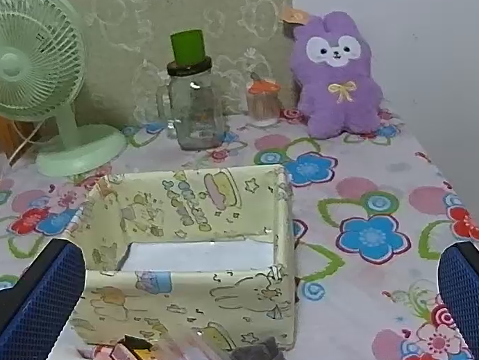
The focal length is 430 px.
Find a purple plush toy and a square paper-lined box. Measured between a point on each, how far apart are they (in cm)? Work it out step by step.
Purple plush toy: pixel (331, 58), depth ≈ 67.7 cm
Square paper-lined box: pixel (223, 206), depth ≈ 42.9 cm
Difference in the image plane ≈ 24.1 cm
Depth difference = 67.7 − 42.9 = 24.8 cm
Straight-line distance = √(difference in the image plane² + depth difference²) = √(24.1² + 24.8²) = 34.6 cm
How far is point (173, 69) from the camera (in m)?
0.65
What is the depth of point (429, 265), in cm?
38.9
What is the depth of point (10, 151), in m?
0.78
